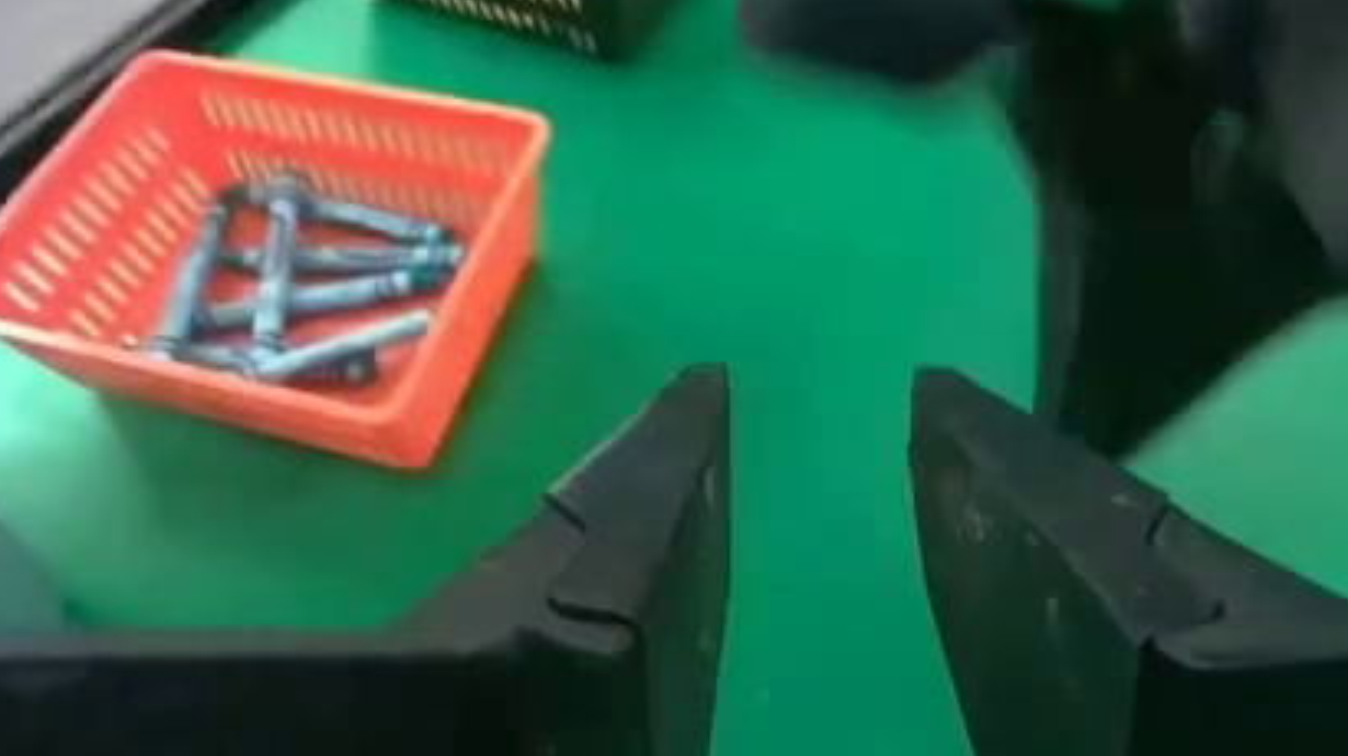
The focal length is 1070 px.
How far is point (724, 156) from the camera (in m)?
0.40
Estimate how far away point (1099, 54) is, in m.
0.17
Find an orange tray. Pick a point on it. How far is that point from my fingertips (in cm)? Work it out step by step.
Where the fingertips would meet: at (824, 412), depth ≈ 11.0 cm
Orange tray: at (202, 123), depth ≈ 37.2 cm
Forward = object depth - fingertip depth = 37.2 - 11.0 = 26.2 cm
Right of the fingertips ≈ -19.4 cm
Down from the fingertips ≈ -5.5 cm
Total distance = √(forward² + right² + down²) = √(26.2² + (-19.4)² + (-5.5)²) = 33.1 cm
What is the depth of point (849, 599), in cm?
29.1
